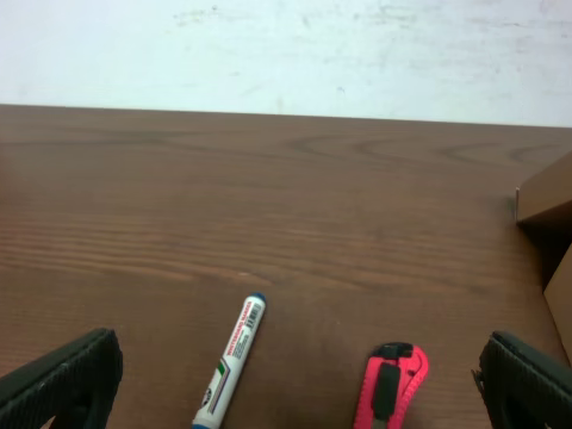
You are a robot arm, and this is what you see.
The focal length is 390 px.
estimated depth of the surface at (384, 348):
25.7 cm
distance from camera to the surface at (30, 159):
48.4 cm
depth at the surface at (58, 274):
32.5 cm
the surface at (113, 175) → the surface at (58, 274) length:
16.0 cm
